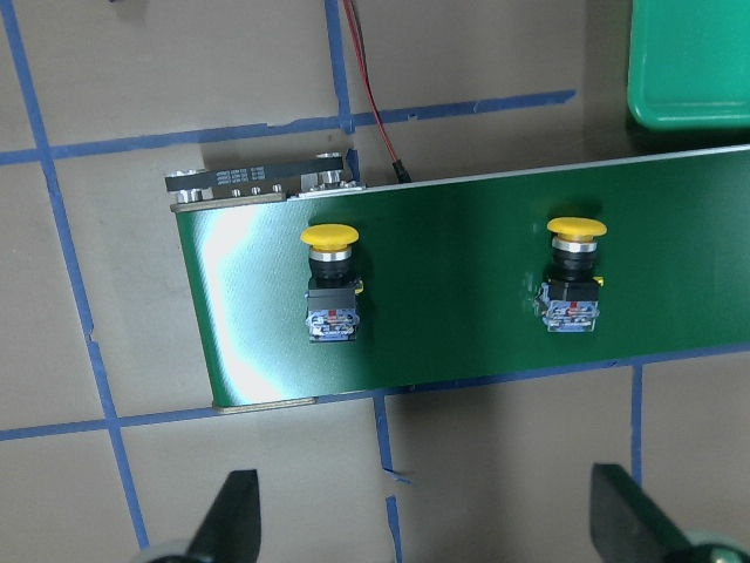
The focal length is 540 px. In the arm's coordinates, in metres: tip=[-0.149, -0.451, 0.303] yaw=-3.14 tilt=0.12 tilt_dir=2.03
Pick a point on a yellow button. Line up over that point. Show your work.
Yellow button: pixel (332, 237)
Spot straight below the gripper: (379, 290)
Gap right in the image ≈ -0.032 m
Gap up in the image ≈ 0.043 m
Image right, in the arm's axes = (cos(yaw), sin(yaw)) = (cos(-3.14), sin(-3.14)) = (-1.000, -0.002)
Image up, in the arm's axes = (-sin(yaw), cos(yaw)) = (0.002, -1.000)
Move = gap right × image right + gap up × image up = -0.032 × (-1.000, -0.002) + 0.043 × (0.002, -1.000) = (0.032, -0.043) m
New position = tip + move = (-0.149, -0.451) + (0.032, -0.043) = (-0.117, -0.494) m
Length of the move = √(0.032² + (-0.043)²) = 0.054 m
Lined up before moving (within 0.02 m)? 0.054 ≥ 0.02, so no
